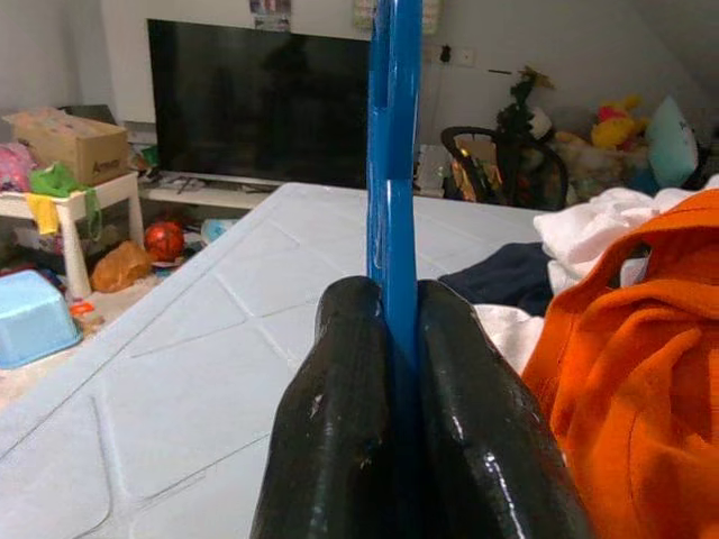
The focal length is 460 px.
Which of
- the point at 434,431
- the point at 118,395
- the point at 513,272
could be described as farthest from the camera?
the point at 513,272

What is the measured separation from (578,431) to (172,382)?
230 mm

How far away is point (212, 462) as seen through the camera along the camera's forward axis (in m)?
0.23

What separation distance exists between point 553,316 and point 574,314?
0.01m

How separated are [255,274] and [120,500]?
0.846 ft

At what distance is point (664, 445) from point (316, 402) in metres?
0.14

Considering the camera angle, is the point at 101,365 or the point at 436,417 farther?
the point at 101,365

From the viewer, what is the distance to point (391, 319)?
0.08 metres

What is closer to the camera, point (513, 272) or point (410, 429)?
point (410, 429)

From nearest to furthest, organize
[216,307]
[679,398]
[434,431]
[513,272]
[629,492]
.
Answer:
[434,431] < [629,492] < [679,398] < [216,307] < [513,272]

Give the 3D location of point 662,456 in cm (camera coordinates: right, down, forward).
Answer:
(9.6, 6.0, 14.3)

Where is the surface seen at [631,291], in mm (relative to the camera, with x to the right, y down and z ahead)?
(119, 11, 197)

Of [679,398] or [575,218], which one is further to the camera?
[575,218]

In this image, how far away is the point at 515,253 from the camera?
0.50 meters

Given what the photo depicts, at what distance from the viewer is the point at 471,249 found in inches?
22.52

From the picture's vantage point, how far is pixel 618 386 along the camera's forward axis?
17.4 centimetres

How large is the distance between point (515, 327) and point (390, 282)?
21.8 centimetres

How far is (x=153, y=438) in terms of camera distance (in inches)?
9.47

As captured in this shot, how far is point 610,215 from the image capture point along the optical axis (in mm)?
278

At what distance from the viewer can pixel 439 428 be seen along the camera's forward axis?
6.2 centimetres

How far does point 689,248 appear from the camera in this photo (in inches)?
8.37

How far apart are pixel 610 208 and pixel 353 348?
0.27 metres

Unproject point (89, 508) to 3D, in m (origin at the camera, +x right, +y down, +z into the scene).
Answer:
(-0.119, 0.107, 0.200)
